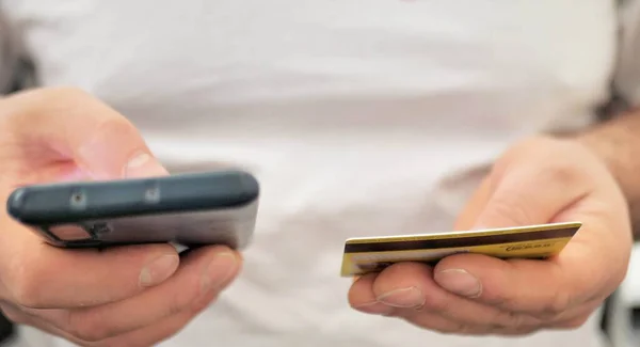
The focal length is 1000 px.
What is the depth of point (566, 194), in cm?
40.8
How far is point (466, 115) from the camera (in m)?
0.464
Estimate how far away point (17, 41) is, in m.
0.469
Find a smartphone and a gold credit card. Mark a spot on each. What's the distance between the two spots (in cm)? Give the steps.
Smartphone: at (143, 209), depth ~ 29.1 cm
Gold credit card: at (454, 243), depth ~ 34.7 cm
Difference in the image plane ~ 9.9 cm
Depth difference = 34.7 - 29.1 = 5.6 cm
Distance = sqrt(difference in the image plane**2 + depth difference**2) = sqrt(9.9**2 + 5.6**2) = 11.4 cm
